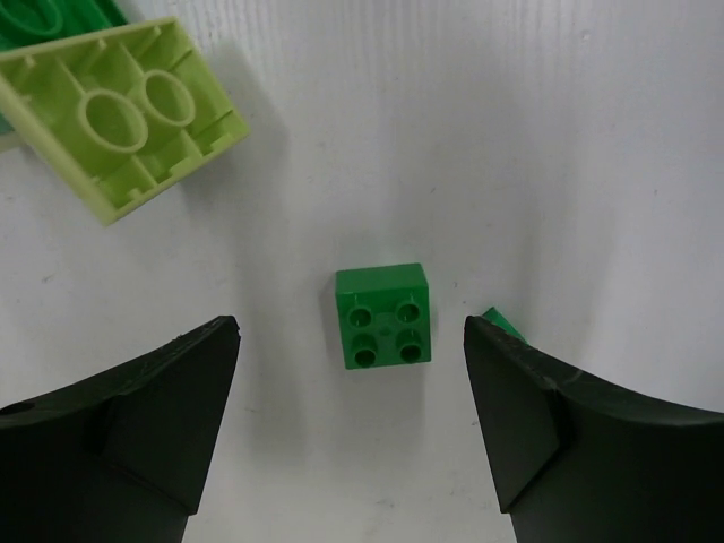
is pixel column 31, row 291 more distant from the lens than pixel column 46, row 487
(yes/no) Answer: Yes.
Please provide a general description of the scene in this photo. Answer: Several plastic toy building bricks in shades of green rest on a pale, lightly speckled surface. One small green brick sits near the centre, while a light green brick lies with its hollow underside showing at the upper left. Two dark gripper fingers extend into view from the lower corners.
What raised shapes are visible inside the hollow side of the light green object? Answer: Two round tubes and thin ribs
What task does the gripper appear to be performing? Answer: The gripper appears to be positioning itself to pick up a small green toy brick.
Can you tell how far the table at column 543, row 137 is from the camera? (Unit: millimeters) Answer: That's 146 mm.
